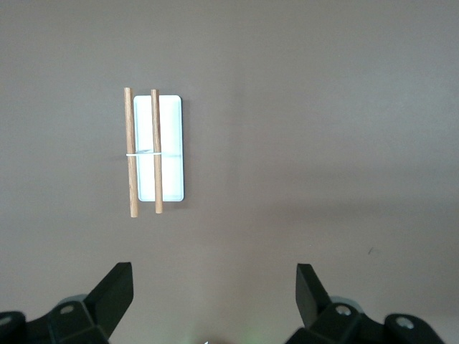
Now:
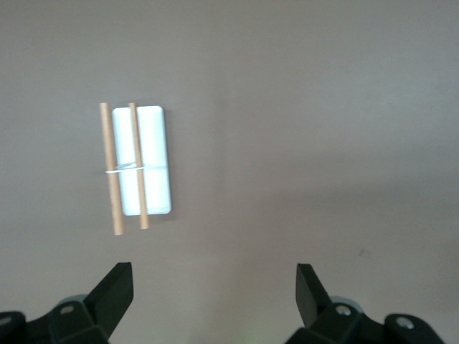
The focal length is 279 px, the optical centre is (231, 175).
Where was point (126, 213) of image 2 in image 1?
[141, 199]
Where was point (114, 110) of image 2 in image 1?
[135, 98]
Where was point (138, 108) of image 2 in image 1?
[159, 96]
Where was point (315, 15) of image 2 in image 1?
[336, 13]
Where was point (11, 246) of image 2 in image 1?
[29, 224]
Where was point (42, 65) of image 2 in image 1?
[69, 51]
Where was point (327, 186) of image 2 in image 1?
[339, 182]
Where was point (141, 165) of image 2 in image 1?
[159, 150]
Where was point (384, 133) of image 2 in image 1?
[399, 132]
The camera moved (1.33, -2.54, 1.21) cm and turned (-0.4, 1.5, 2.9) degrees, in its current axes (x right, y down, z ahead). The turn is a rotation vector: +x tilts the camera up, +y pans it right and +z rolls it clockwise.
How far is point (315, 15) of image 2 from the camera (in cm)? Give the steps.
In image 1: (336, 13)
Lens distortion: small
With the camera's turn undone = (336, 13) rotated by (0.4, -1.5, -2.9) degrees = (320, 7)
Parallax in y = 7 - 15 = -8 px, too small to triangulate
Estimated depth ≈ 59.0 cm
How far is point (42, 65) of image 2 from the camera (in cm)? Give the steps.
In image 1: (69, 51)
Lens distortion: small
With the camera's turn undone = (69, 51) rotated by (0.4, -1.5, -2.9) degrees = (52, 55)
Parallax in x = 52 - 42 = 10 px
Pixels from centre = 52 - 231 = -179 px
Depth = (focal length · move right - pixels from centre · move ahead) / parallax = (279 · 1.33 - (-179) · 1.21) / 10 = (371.07 - (-216.59)) / 10 = 587.66 / 10 = 58.8 cm
